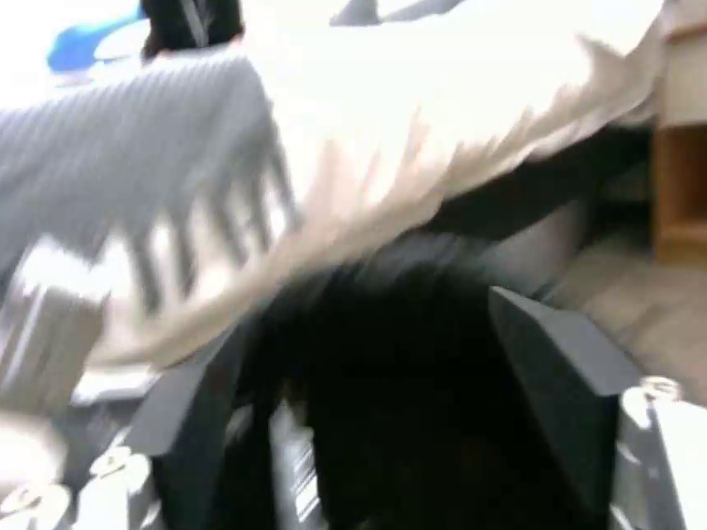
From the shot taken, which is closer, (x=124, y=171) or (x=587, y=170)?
(x=124, y=171)

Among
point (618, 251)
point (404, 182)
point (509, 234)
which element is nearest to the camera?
point (404, 182)

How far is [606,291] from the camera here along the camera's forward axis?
1.061m

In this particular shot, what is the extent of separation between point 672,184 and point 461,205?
68.3cm

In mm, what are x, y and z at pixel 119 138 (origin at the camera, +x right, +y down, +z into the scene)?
(-259, -105, 438)

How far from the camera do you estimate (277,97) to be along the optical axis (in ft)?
1.740

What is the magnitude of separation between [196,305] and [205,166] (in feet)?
0.409

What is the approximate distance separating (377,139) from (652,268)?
92.8cm

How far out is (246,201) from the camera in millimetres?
504

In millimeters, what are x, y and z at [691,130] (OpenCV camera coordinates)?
(842, -251, 1027)

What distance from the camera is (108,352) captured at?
1.409 ft

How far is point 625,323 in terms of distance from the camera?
922 mm

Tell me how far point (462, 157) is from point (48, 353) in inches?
24.88

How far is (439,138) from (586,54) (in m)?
0.432

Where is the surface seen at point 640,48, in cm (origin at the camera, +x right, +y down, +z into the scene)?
(61.1, -34.7, 87.3)

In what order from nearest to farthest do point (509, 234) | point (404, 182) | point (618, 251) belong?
point (404, 182) < point (509, 234) < point (618, 251)

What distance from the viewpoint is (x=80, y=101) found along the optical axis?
427 millimetres

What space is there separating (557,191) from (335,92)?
62.2cm

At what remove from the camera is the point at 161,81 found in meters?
0.470

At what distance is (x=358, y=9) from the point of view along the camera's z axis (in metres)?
1.353

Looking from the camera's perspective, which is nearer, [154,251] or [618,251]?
[154,251]

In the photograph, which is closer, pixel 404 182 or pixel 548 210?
pixel 404 182

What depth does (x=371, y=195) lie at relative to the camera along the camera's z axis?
0.607 meters
